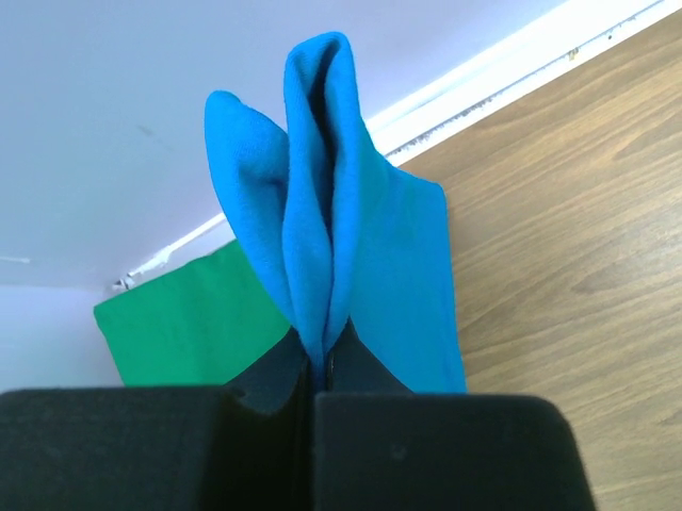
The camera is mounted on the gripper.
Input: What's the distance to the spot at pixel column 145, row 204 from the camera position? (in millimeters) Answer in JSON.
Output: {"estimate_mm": 341}
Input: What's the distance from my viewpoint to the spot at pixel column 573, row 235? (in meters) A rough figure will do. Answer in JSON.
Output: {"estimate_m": 0.28}
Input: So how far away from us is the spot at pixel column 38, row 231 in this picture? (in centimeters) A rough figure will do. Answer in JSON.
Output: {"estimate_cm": 31}
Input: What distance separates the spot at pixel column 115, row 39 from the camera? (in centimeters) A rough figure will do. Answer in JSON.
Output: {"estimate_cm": 20}
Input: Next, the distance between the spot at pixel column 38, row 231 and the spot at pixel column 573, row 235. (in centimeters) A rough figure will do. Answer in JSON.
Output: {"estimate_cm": 39}
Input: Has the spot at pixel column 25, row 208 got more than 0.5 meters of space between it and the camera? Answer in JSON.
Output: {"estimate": false}
